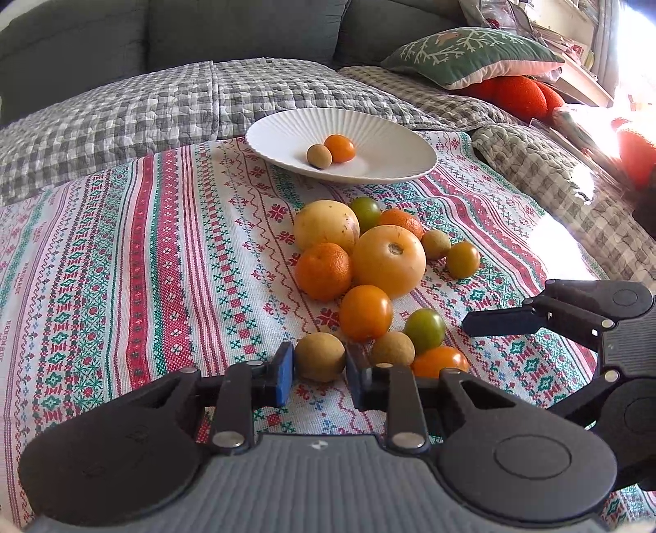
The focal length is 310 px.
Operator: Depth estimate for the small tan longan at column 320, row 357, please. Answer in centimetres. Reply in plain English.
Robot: Looking through the camera, the small tan longan at column 320, row 357 is about 14.6 cm away.
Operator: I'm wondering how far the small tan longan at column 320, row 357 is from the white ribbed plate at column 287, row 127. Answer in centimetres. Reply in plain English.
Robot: The straight-line distance between the white ribbed plate at column 287, row 127 and the small tan longan at column 320, row 357 is 30.3 cm.
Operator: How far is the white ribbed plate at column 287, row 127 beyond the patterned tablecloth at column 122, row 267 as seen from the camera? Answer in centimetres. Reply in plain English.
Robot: With the patterned tablecloth at column 122, row 267 set to zero depth, the white ribbed plate at column 287, row 127 sits at 14.3 cm.
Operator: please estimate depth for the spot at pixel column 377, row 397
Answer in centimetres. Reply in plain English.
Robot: The picture puts the spot at pixel column 377, row 397 at a depth of 10.1 cm.
